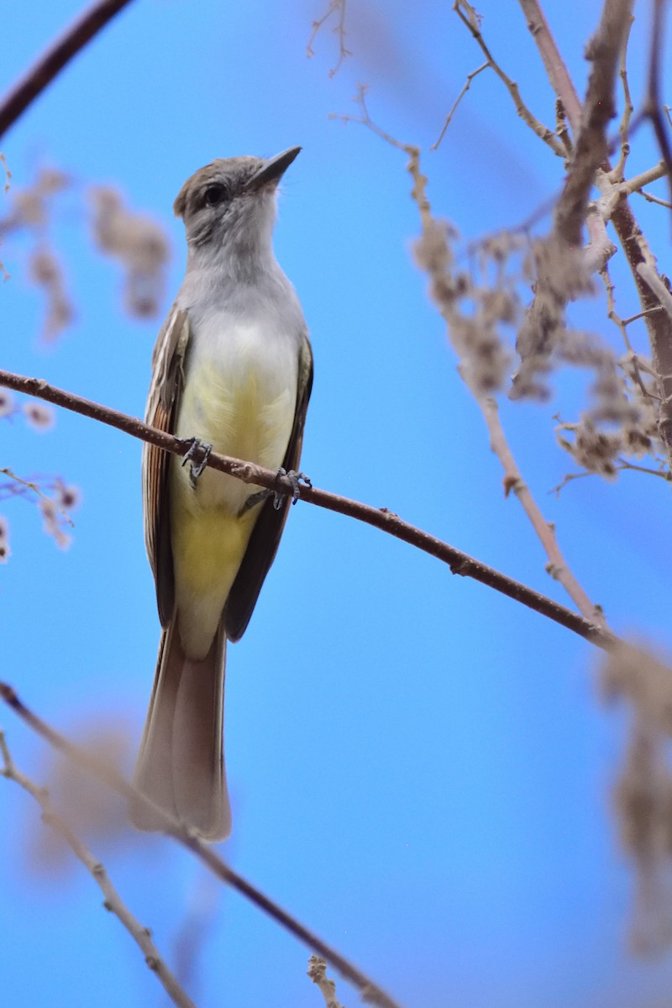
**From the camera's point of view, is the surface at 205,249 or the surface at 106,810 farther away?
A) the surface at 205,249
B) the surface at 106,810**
A

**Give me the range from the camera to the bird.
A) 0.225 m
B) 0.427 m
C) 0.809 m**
B

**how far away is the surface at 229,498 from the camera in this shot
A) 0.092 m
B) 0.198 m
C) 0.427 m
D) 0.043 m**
C

